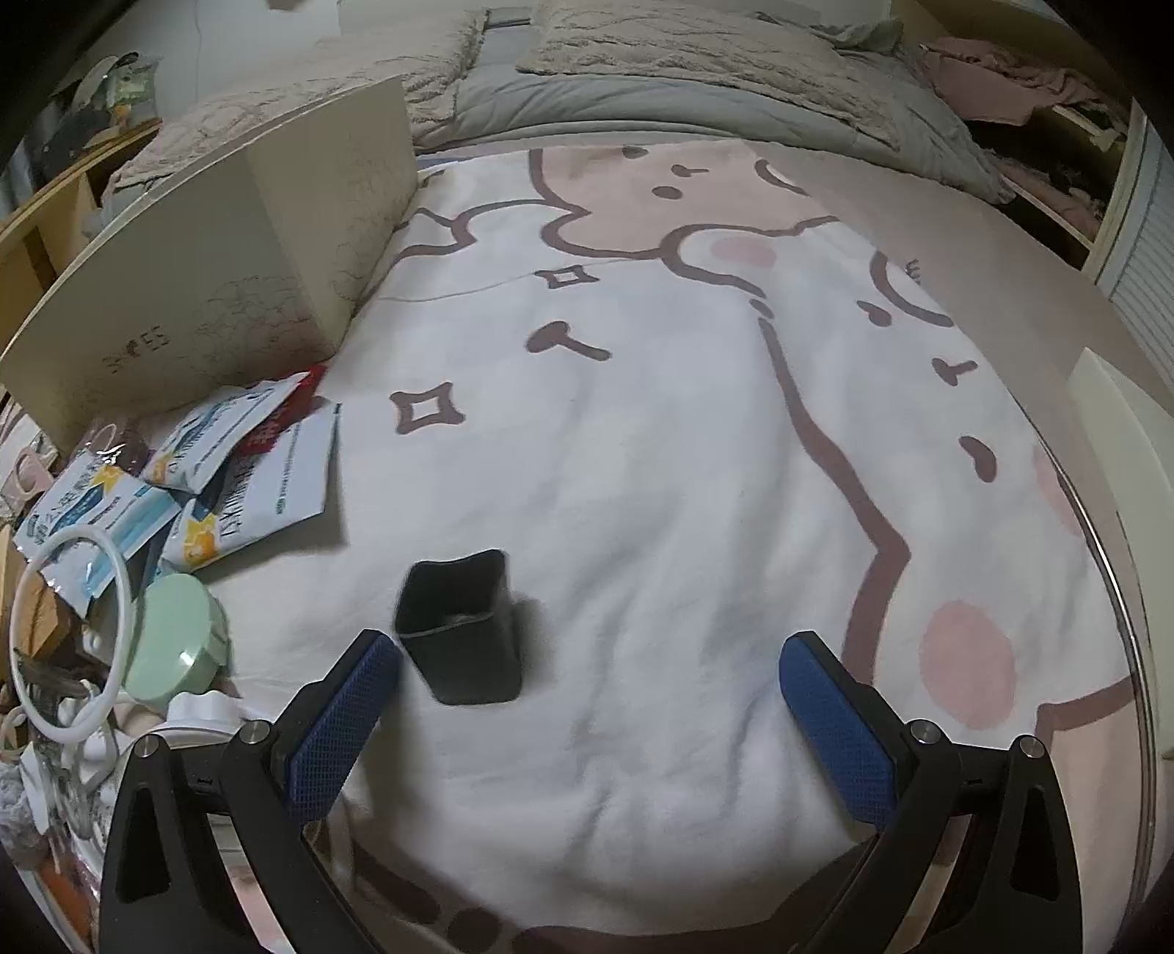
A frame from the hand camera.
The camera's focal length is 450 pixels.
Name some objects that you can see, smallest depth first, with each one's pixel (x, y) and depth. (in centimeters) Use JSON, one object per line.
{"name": "black square cup", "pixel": [454, 620], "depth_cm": 10.7}
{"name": "blue white snack packet", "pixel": [254, 497], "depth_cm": 11.8}
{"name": "red packet", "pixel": [296, 406], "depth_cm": 15.2}

